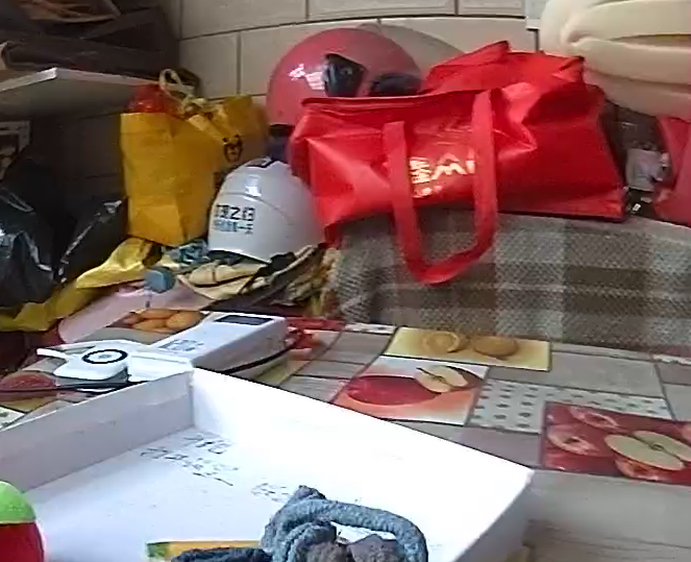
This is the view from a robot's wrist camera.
Estimate the true distance between the spot at pixel 394,383 and the spot at pixel 677,164. Report lengths in mm. Just the number.
538

Tell me the depth offset from the spot at pixel 219,363 to the spot at pixel 399,190. Report lengths in mm. Just the number.
273

Which object lies further away from the lens, the spot at pixel 251,35 or the spot at pixel 36,5?
spot at pixel 251,35

Estimate the distance from the camera to the spot at pixel 399,413. Report lengths in mm. Just the number.
457

